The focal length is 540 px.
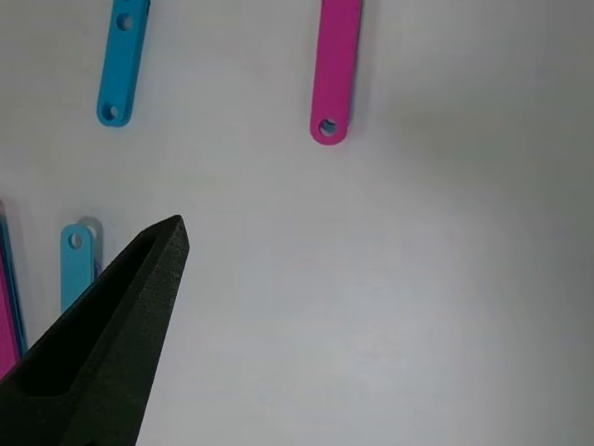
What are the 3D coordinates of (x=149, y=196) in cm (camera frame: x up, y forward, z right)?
(1.5, 32.8, -8.5)

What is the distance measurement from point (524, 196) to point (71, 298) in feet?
0.88

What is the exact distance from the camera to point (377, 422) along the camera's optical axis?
0.29m

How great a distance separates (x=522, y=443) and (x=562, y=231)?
4.54 inches

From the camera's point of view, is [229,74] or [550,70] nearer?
[550,70]

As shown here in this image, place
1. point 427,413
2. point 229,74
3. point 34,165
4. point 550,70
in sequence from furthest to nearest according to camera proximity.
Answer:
point 34,165, point 229,74, point 427,413, point 550,70

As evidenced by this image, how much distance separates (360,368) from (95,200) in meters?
0.19

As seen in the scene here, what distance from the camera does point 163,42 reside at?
1.052 feet

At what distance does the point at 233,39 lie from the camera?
1.013 ft

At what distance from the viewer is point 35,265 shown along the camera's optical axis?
1.159 feet

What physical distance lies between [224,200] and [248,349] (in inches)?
3.43

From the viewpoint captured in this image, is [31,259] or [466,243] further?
[31,259]

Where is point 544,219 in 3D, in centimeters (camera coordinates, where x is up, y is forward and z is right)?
(0.2, 26.6, 12.7)

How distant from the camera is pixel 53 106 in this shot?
13.50 inches

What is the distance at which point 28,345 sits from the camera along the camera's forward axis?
1.179 ft

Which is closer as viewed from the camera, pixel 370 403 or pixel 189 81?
pixel 370 403

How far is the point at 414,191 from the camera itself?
0.932 ft

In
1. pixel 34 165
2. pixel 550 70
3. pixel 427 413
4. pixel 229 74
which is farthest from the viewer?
pixel 34 165

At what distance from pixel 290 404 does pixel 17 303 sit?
0.19 meters

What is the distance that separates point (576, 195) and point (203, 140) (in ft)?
0.67

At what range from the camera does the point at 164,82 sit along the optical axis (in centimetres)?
32.2

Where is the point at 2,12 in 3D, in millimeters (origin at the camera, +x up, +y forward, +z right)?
(125, 349, -174)

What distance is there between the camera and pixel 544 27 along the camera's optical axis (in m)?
0.26
